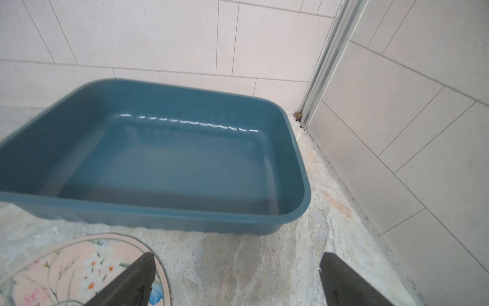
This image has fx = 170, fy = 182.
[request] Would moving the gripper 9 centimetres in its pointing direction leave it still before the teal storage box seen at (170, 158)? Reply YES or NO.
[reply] YES
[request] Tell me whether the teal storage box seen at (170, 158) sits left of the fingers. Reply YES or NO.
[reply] YES
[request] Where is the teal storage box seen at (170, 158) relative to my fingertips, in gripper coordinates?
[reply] left 12.1 centimetres; down 4.4 centimetres; forward 20.4 centimetres
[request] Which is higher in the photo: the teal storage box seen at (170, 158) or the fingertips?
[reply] the teal storage box seen at (170, 158)
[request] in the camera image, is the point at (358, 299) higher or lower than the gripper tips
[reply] lower
